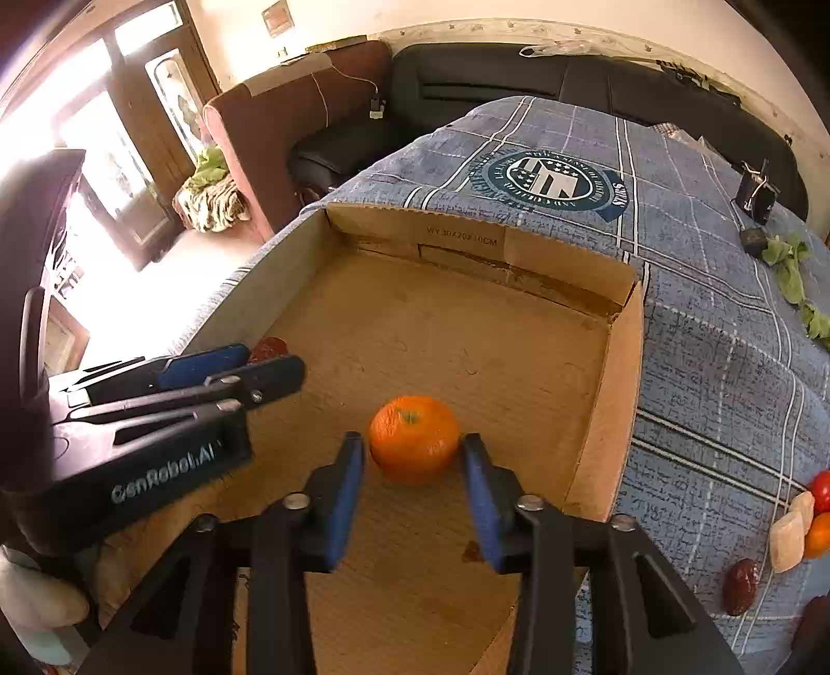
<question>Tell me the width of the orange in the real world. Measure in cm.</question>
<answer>3.4 cm</answer>
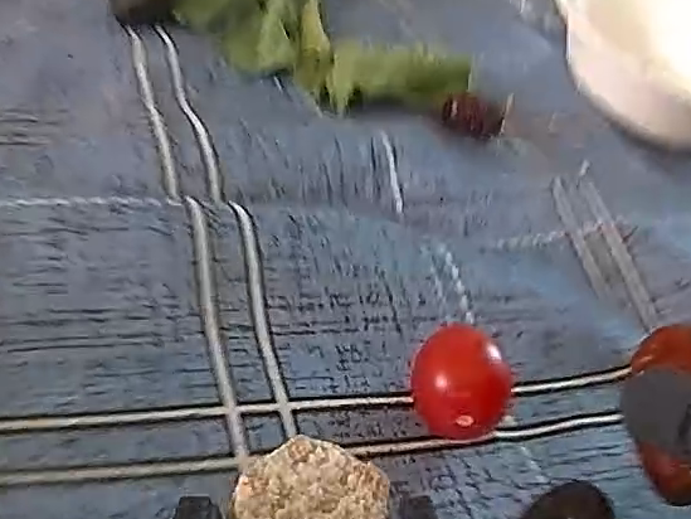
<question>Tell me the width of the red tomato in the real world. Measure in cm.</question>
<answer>2.8 cm</answer>
